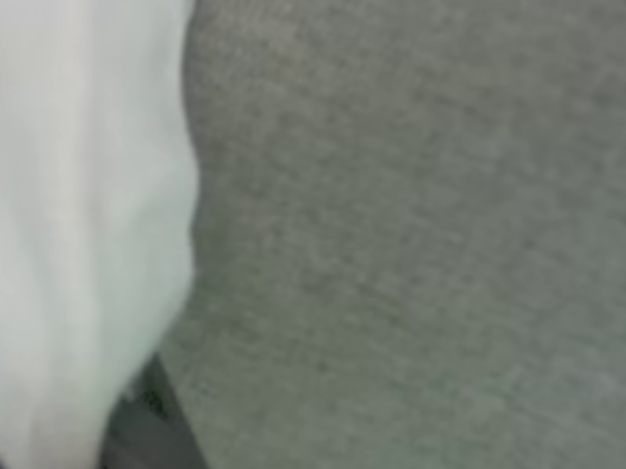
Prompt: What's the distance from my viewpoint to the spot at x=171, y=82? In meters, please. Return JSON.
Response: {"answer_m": 0.108}

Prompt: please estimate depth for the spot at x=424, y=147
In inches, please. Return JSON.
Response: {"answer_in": 4.7}

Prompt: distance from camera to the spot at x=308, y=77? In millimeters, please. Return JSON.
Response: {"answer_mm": 116}

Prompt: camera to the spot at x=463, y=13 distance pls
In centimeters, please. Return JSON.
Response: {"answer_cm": 11.9}

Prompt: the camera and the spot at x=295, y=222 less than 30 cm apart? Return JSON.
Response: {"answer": true}

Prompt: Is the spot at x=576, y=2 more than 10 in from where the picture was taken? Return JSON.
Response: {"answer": false}

